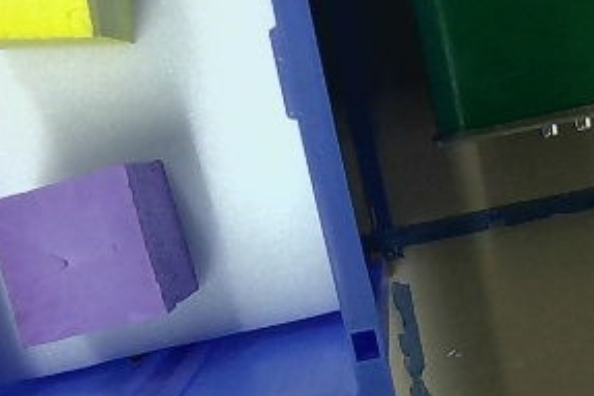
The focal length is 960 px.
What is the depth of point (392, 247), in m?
0.46
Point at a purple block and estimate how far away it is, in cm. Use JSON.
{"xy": [94, 260], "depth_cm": 36.7}
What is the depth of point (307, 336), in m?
0.42
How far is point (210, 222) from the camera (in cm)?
42.4
